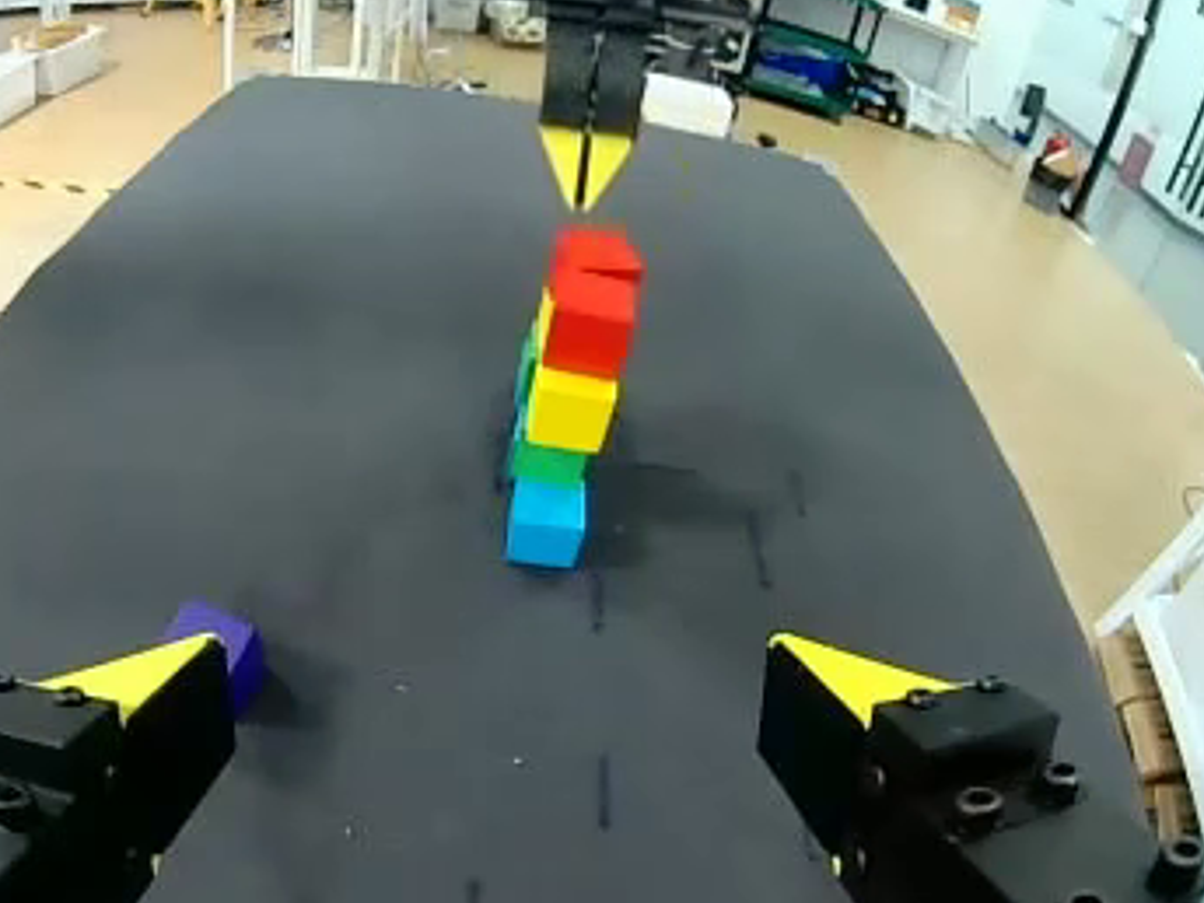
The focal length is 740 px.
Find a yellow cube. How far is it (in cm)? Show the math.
Location: (575, 404)
Edges: (529, 403), (611, 421)
Span in the image = sqrt((611 - 529)^2 + (421 - 403)^2) = 84 px
Actual span ≈ 3.3 cm
Depth = focal length * actual span / span in the image = 740 * 3.3 / 84 = 29.1 cm
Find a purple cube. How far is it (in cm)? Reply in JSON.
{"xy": [246, 673], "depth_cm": 24.2}
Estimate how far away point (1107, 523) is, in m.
1.534
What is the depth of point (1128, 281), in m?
2.958
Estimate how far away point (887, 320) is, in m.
0.546
